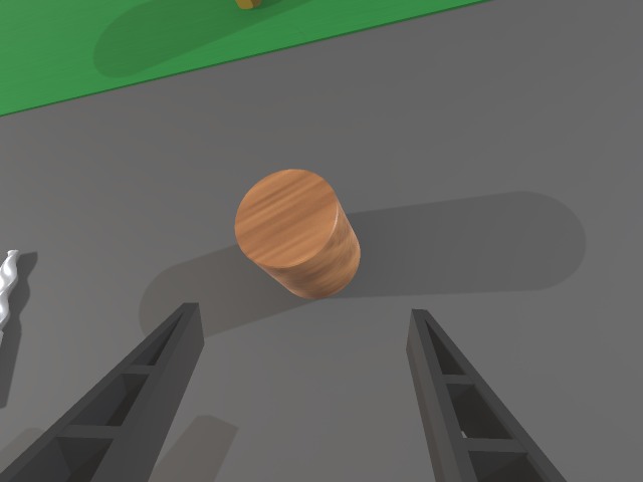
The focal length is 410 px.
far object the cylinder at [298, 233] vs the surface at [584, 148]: the surface at [584, 148]
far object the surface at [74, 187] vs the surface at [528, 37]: the surface at [74, 187]
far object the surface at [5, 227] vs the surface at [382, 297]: the surface at [5, 227]
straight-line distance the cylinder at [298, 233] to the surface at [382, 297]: 54mm
